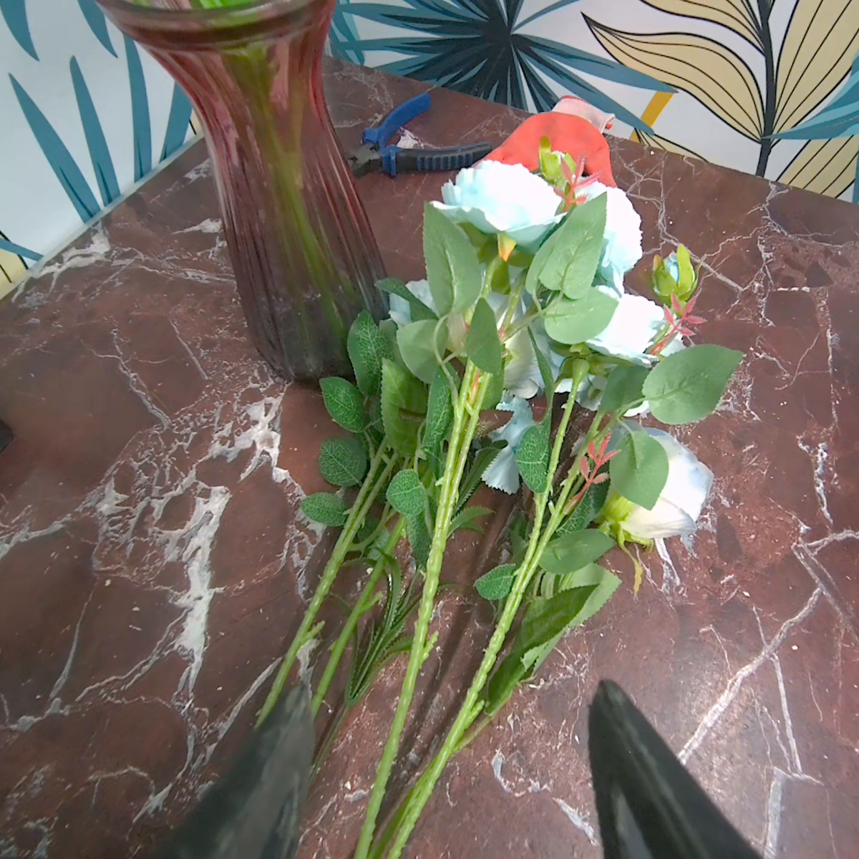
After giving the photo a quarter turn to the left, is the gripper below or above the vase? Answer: above
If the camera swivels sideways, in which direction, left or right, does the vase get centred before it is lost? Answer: left
